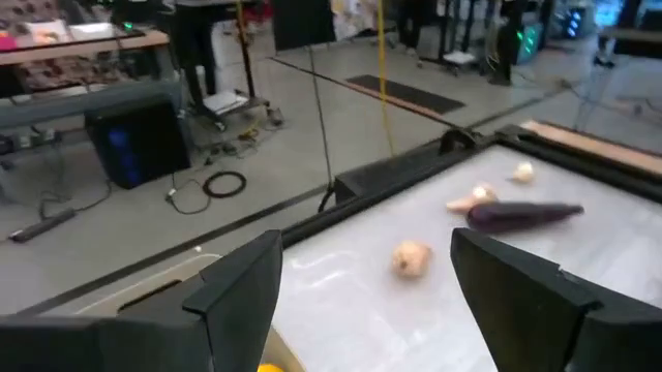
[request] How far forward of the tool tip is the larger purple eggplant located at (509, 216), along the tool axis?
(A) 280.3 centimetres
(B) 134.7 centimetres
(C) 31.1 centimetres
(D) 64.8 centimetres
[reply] (C) 31.1 centimetres
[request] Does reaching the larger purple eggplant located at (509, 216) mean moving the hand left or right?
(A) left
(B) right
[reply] (B) right
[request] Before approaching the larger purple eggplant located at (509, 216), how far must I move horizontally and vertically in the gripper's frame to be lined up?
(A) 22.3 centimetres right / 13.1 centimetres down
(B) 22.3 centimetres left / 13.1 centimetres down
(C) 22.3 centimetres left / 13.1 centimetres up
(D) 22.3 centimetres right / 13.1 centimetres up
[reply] (A) 22.3 centimetres right / 13.1 centimetres down
